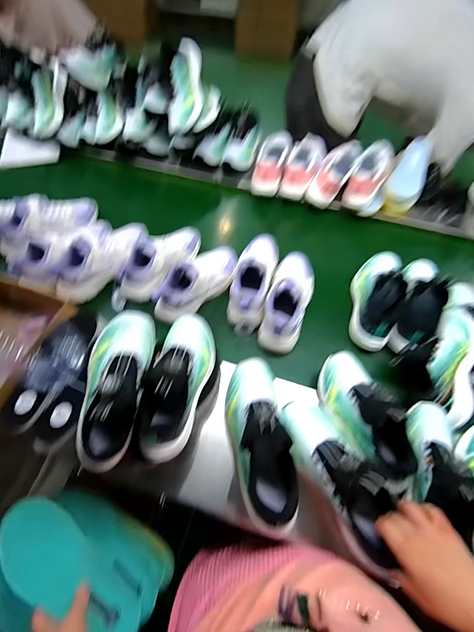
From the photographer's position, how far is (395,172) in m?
0.827

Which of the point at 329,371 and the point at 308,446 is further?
the point at 329,371

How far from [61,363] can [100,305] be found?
238 mm

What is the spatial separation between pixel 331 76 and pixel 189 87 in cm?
43.7

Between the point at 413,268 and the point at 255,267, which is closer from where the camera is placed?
the point at 255,267

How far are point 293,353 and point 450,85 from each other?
91.3cm

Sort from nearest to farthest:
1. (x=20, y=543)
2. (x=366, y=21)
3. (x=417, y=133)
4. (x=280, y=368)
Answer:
(x=20, y=543), (x=280, y=368), (x=366, y=21), (x=417, y=133)

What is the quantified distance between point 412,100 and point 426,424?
38.00 inches

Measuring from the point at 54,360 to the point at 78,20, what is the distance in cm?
155.8

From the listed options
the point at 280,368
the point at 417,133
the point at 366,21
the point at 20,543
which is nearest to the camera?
the point at 20,543

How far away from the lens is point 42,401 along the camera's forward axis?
467 millimetres

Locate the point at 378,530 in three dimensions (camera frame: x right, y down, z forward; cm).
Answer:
(18.3, 27.6, 38.7)

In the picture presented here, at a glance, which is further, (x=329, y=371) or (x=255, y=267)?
(x=255, y=267)

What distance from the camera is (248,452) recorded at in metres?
0.422

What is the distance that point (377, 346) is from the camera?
23.68 inches

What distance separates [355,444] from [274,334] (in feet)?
0.769

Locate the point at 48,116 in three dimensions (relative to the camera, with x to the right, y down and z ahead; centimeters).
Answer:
(-58.2, -61.7, 87.3)

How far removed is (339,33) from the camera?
792 mm

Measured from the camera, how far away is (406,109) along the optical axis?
889mm

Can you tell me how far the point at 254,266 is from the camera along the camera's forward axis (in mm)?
607

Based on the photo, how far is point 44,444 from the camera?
1.454 feet

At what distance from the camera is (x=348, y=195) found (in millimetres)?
789

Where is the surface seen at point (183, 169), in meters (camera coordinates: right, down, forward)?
(-0.178, -0.488, 0.944)
